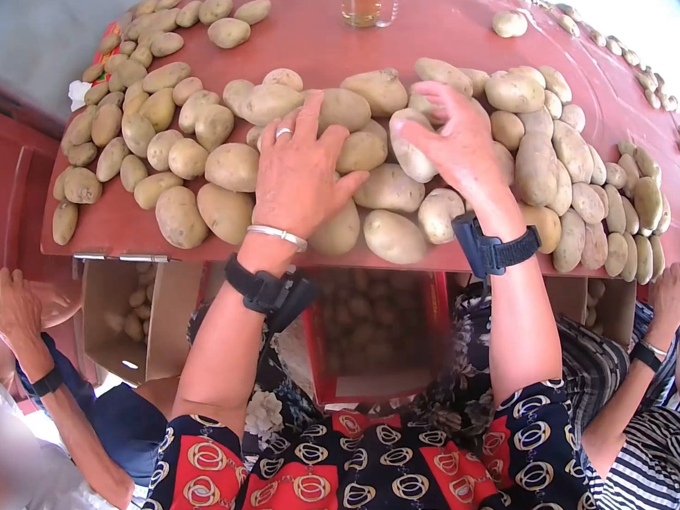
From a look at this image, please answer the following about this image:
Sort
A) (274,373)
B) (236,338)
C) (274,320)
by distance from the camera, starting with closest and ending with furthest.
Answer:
(236,338) → (274,320) → (274,373)

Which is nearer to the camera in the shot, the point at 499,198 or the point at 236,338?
the point at 499,198

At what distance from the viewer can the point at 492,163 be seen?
208mm

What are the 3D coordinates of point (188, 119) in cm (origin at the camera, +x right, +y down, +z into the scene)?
(-21.1, -19.3, 32.8)

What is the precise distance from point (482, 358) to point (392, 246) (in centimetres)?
17.4

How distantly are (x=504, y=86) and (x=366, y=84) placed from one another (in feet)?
0.618

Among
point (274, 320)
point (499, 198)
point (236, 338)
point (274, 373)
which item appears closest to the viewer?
point (499, 198)

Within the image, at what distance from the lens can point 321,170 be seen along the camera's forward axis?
0.235 m

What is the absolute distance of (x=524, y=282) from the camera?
0.215 m

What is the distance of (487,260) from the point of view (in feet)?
0.774

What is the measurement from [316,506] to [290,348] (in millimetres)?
584

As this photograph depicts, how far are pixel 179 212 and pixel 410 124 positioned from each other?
27.3 centimetres

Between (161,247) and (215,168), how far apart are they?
16.1 cm

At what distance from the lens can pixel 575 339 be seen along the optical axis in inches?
14.82

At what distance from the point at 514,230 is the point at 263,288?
21.9cm

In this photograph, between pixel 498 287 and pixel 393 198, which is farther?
pixel 393 198

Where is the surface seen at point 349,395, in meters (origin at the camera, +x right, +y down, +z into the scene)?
(0.019, 0.274, 0.511)

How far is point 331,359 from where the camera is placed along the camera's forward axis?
64.2cm

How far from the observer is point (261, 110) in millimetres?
288

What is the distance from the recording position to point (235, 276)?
0.241 meters

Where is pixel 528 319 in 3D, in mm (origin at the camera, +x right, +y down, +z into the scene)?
(174, 58, 217)

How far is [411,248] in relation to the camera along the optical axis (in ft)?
0.995
